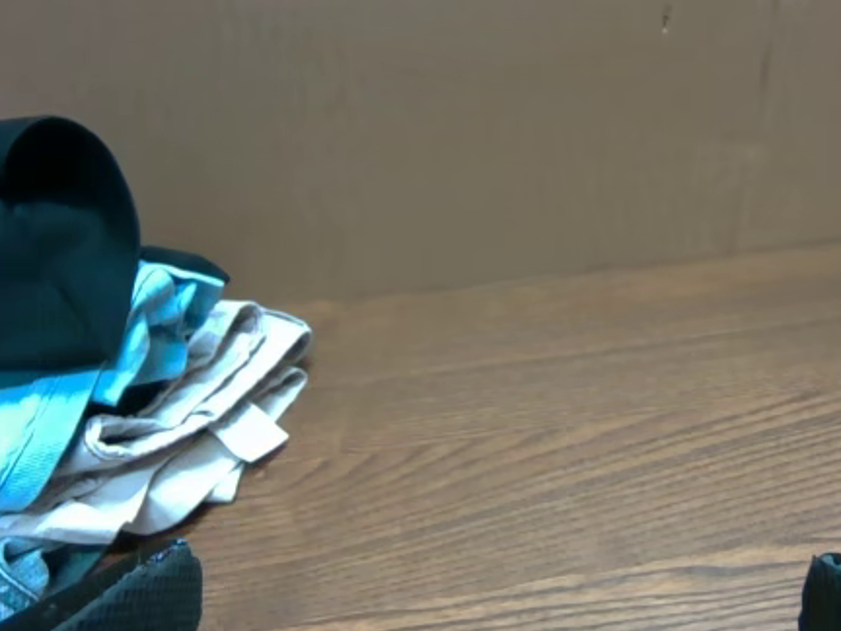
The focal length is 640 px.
Looking at this frame, should the TCP go left to align with the dark fabric at <8, 213>? True or false?
=> true
Along the gripper's pointing direction, would the dark fabric at <8, 213> lie beyond a 9.9 cm advance? True or false?
=> true
